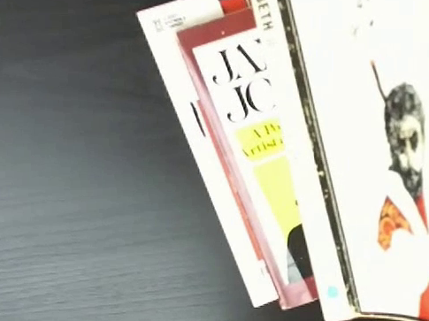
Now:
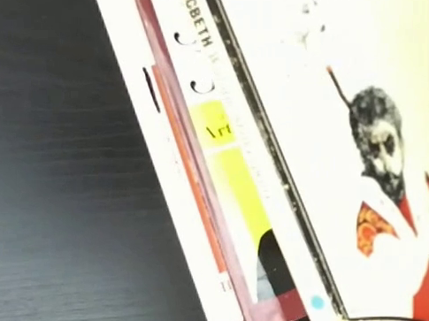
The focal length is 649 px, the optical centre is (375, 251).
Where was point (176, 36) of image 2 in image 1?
[214, 79]
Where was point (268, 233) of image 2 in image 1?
[297, 227]
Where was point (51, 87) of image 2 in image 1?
[122, 122]
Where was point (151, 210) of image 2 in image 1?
[203, 213]
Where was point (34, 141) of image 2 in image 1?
[111, 165]
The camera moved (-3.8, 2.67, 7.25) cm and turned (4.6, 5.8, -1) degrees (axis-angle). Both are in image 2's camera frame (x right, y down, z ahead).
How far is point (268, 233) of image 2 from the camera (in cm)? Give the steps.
Match in image 1: (297, 227)
Lens distortion: small
Corrected for the turn = (297, 227) rotated by (-4.6, -5.8, 1) degrees = (229, 277)
Disparity in y = 277 - 233 = 44 px
Pixels from centre = 277 - 251 = 26 px
Depth = (focal length * move down - pixels from centre * move ahead) / disparity = (649 * 2.67 - 26 * 7.25) / 44 = (1732.83 - 188.5) / 44 = 1544.33 / 44 = 35.1 cm
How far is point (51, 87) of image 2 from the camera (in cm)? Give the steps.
Match in image 1: (122, 122)
Lens distortion: small
Corrected for the turn = (122, 122) rotated by (-4.6, -5.8, 1) degrees = (49, 166)
Disparity in y = 166 - 87 = 79 px
Pixels from centre = 166 - 251 = -85 px
Depth = (focal length * move down - pixels from centre * move ahead) / disparity = (649 * 2.67 - (-85) * 7.25) / 79 = (1732.83 - (-616.25)) / 79 = 2349.08 / 79 = 29.7 cm
